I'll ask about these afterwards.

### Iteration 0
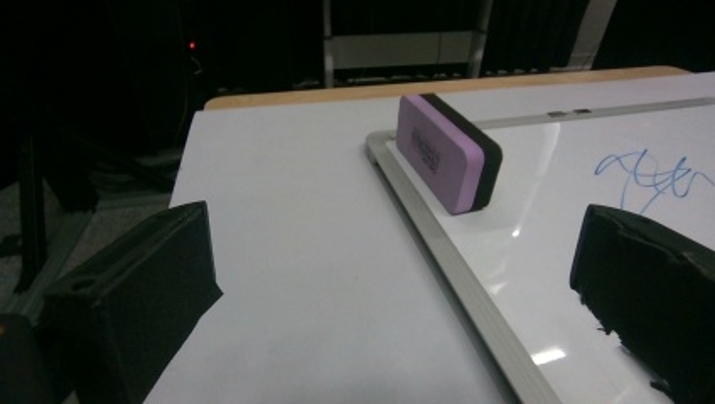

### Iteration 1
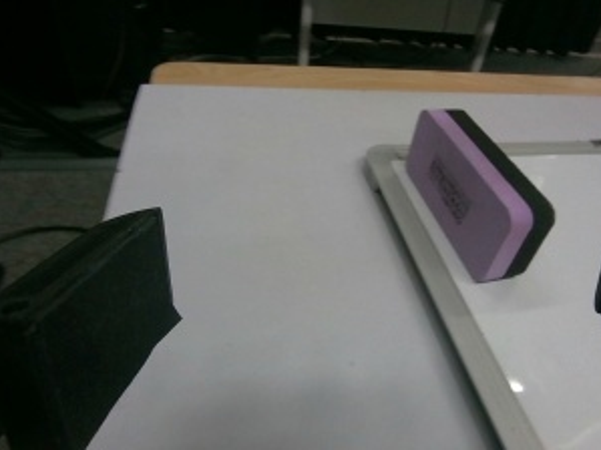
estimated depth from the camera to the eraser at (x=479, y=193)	0.231 m
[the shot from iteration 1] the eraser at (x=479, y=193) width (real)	0.055 m
